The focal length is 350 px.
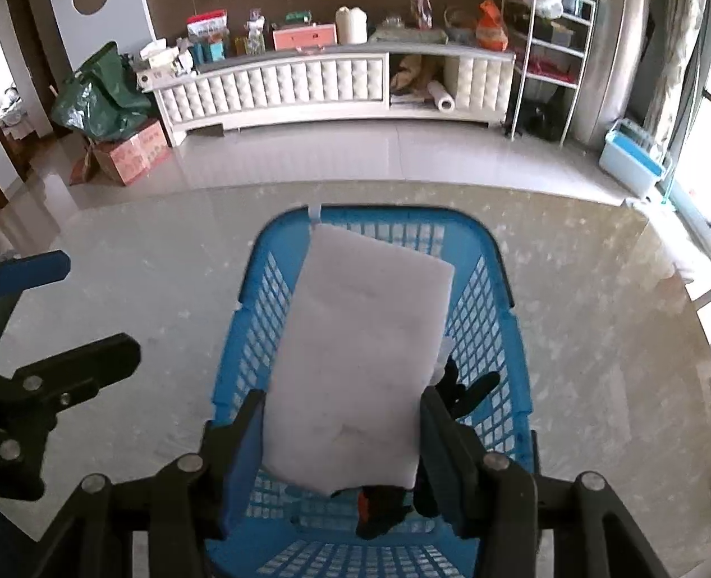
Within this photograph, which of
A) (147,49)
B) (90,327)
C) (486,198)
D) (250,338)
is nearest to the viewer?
(250,338)

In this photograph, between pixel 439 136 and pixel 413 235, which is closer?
pixel 413 235

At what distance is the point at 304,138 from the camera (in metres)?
1.416

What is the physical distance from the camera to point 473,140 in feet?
4.532

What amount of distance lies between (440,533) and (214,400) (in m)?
0.201

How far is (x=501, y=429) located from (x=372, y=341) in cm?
12.6

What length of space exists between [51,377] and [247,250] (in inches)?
14.11

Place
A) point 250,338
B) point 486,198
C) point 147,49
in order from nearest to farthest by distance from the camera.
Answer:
point 250,338
point 486,198
point 147,49

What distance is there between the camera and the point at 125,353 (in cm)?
10.0

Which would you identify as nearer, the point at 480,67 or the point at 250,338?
the point at 250,338

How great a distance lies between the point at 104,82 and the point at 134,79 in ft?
0.774

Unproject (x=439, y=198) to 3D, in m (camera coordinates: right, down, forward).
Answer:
(0.118, -0.129, 0.467)

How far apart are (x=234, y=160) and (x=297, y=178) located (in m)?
0.354

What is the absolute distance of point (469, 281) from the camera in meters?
0.261

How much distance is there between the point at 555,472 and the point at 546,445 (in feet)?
0.091

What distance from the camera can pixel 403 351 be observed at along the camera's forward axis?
0.109 meters

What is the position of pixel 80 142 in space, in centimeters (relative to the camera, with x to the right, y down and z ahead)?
(-216.8, -121.2, 191.0)

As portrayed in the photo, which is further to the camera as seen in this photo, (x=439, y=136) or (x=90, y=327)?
(x=439, y=136)

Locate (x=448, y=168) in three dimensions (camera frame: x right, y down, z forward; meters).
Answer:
(0.361, -0.466, 1.248)

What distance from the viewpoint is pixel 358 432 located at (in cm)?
9.9

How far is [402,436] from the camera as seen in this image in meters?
0.099

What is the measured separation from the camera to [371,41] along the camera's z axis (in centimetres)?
116.2

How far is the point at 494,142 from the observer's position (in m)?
1.377
